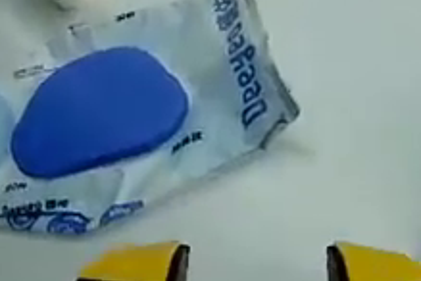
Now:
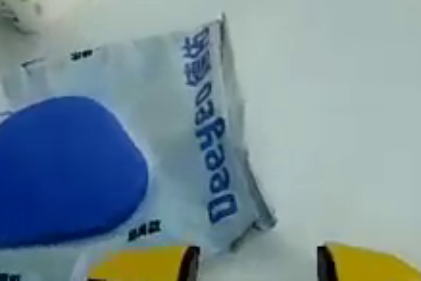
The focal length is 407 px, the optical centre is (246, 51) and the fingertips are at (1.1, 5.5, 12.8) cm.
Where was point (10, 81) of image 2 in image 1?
[55, 43]
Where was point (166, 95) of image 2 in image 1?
[201, 40]
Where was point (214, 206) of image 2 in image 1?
[247, 112]
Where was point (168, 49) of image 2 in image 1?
[200, 7]
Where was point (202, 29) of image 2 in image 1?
out of view
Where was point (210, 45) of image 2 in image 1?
out of view
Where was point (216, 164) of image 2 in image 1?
[247, 80]
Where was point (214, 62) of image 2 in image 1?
[241, 9]
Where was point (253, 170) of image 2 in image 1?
[282, 77]
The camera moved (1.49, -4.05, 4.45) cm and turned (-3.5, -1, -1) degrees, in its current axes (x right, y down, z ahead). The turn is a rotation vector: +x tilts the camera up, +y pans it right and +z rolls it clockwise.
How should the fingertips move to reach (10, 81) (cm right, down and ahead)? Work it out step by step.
Same point in image 1: (55, 43)
Lens distortion: too large to triangulate
Depth by eye ~ 20.7 cm
Right of the camera ~ -13.7 cm
Down from the camera ~ 1.7 cm
Offset = (right, down, depth) - fingertips = (-13.7, 1.7, 20.7) - (1.1, 5.5, 12.8) = (-14.8, -3.8, 7.9) cm
Between the fingers? no
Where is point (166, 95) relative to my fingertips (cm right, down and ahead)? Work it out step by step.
Same point in image 1: (201, 40)
Lens distortion: small
Without the rotation = (201, 40) rotated by (3.5, 1, 1) degrees = (208, 14)
Parallax in y = 14 - 95 = -81 px
Pixels from centre = 14 - 51 = -37 px
Depth = (focal length * move down - pixels from centre * move ahead) / parallax = (407 * (-4.05) - (-37) * 4.45) / (-81) = (-1648.35 - (-164.65)) / (-81) = -1483.7 / (-81) = 18.3 cm
Right of the camera = (x - centre x) * depth / focal length = (166 - 246) * 18.3 / 407 = -3.6 cm
Down from the camera = (y - centre y) * depth / focal length = (95 - 51) * 18.3 / 407 = 2.0 cm
Offset = (right, down, depth) - fingertips = (-3.6, 2.0, 18.3) - (1.1, 5.5, 12.8) = (-4.7, -3.5, 5.5) cm
Between the fingers? no
